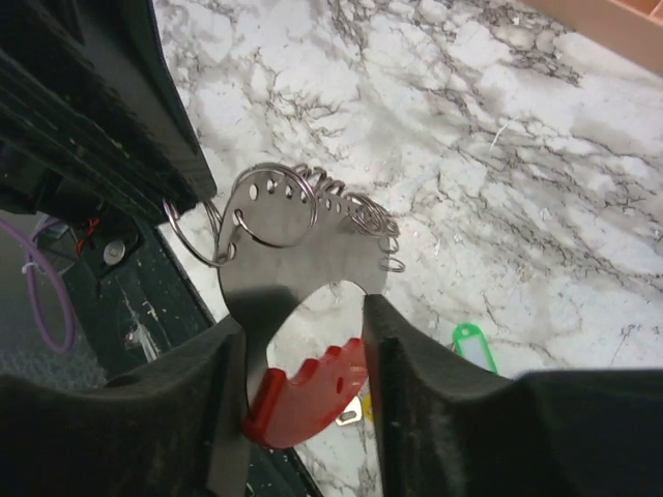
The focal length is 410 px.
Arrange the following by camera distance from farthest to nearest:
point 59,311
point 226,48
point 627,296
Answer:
point 226,48 → point 59,311 → point 627,296

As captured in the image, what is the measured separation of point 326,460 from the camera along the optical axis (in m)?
0.319

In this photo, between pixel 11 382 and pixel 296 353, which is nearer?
pixel 11 382

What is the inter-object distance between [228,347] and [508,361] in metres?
0.259

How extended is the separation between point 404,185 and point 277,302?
26.6 centimetres

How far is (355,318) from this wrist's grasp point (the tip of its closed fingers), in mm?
200

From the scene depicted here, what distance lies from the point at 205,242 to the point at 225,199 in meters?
0.050

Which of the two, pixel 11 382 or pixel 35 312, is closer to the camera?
pixel 11 382

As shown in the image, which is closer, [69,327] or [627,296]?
[627,296]

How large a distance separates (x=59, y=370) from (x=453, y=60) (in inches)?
20.30

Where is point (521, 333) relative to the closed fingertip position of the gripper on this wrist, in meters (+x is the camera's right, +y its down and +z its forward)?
(0.145, 0.043, 0.149)

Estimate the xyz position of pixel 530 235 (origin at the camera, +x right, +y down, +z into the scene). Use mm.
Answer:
(153, -12, 315)

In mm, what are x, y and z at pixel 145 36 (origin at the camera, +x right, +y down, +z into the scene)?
(-38, -43, 82)

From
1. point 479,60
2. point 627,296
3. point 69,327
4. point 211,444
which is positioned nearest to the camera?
point 211,444

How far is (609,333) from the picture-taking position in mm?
279

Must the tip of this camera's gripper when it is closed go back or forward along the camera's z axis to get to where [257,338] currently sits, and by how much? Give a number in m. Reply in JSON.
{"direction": "back", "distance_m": 0.035}

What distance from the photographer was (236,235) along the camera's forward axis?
102 millimetres

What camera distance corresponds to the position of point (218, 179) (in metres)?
0.438

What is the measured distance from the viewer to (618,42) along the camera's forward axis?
1.062 ft

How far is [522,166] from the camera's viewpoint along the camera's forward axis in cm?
33.2

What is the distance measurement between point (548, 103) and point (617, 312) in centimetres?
17.8

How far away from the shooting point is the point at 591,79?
13.13 inches

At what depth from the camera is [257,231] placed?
107 millimetres

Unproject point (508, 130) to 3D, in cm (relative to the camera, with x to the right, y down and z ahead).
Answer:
(14.9, -10.2, 34.5)

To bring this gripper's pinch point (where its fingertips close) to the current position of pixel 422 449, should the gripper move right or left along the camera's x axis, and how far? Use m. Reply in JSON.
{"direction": "right", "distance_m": 0.019}

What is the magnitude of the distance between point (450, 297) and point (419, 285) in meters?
0.026

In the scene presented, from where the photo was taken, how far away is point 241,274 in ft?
0.346
